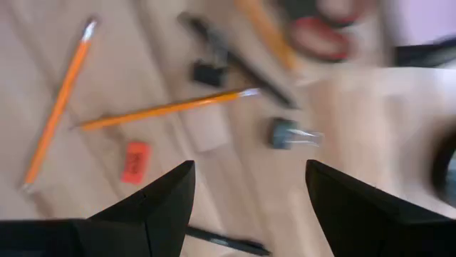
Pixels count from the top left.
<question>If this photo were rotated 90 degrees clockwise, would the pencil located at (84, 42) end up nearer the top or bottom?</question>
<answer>Top</answer>
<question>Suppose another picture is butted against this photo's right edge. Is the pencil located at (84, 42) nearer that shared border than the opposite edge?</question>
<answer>No</answer>
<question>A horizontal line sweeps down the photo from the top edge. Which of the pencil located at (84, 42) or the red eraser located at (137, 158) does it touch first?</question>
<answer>The pencil</answer>
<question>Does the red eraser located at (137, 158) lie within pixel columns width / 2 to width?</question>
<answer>No</answer>
